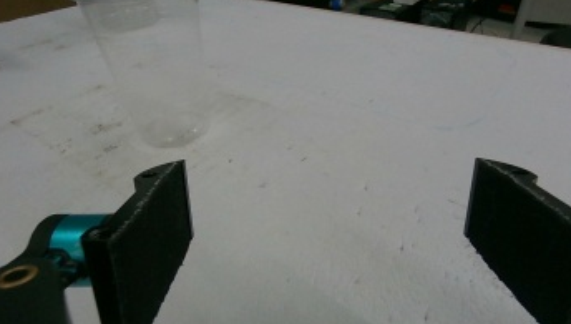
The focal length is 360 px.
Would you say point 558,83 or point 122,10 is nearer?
point 122,10

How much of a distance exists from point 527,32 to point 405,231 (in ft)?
5.99

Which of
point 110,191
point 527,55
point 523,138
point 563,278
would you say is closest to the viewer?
point 563,278

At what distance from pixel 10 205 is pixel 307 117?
0.608 ft

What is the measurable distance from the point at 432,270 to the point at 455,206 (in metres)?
0.04

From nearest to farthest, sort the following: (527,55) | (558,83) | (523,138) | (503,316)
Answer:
(503,316), (523,138), (558,83), (527,55)

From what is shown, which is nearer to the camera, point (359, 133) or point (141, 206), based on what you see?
point (141, 206)

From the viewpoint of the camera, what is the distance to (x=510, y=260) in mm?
82

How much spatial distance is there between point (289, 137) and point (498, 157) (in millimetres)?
127

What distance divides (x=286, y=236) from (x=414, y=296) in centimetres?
6.1

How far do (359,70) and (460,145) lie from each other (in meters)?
0.12

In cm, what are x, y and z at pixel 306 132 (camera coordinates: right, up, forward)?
(1.4, 2.0, 24.2)

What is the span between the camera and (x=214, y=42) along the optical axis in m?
0.39

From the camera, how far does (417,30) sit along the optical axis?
0.39m

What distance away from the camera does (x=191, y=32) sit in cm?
20.5

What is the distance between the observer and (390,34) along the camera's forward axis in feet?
1.28

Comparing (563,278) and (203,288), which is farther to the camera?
(203,288)

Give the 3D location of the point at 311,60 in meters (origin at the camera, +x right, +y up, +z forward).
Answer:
(0.024, 0.095, 0.339)

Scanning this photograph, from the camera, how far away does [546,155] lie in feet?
0.69

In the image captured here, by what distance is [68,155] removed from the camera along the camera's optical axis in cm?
23.2

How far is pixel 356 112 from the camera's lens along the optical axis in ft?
0.85

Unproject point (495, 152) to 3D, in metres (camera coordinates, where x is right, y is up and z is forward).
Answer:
(0.126, 0.006, 0.215)

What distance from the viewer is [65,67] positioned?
35.5cm
